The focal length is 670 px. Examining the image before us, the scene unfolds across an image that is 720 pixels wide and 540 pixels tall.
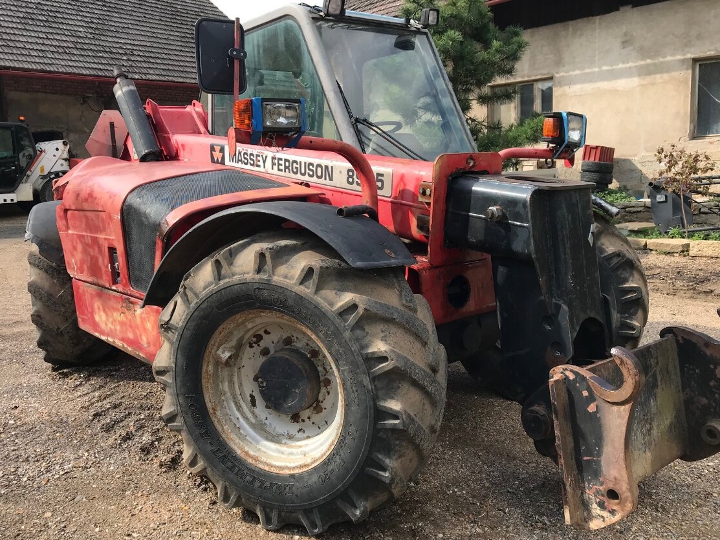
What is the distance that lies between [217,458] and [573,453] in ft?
4.70

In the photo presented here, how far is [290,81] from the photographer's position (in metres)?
3.60

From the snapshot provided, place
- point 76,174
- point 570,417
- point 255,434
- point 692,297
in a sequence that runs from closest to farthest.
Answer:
point 570,417
point 255,434
point 76,174
point 692,297

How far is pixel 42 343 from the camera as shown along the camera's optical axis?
471 centimetres

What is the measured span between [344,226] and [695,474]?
206 cm

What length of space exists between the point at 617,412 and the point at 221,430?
1.60 metres

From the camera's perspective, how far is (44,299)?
182 inches

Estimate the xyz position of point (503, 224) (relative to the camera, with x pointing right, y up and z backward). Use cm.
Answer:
(61, 20, -285)

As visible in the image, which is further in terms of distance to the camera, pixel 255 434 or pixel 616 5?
pixel 616 5

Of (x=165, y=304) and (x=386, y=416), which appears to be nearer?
(x=386, y=416)

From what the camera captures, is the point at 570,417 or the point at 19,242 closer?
the point at 570,417

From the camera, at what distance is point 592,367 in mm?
2491

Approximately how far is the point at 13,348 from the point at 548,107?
33.3 ft

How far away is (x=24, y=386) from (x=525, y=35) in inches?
428

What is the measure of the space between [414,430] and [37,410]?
9.08 feet

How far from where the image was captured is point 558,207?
113 inches

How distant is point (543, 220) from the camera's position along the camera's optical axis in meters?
2.81

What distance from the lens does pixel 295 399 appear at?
276cm

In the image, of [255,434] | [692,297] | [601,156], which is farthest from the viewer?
[692,297]

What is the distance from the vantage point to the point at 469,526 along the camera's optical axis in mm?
2736

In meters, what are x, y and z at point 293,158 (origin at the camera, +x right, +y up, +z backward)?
(-0.35, 0.58, -3.49)

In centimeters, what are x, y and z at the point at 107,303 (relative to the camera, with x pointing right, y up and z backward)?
(-148, -20, -394)

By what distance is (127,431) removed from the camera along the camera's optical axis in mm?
3768
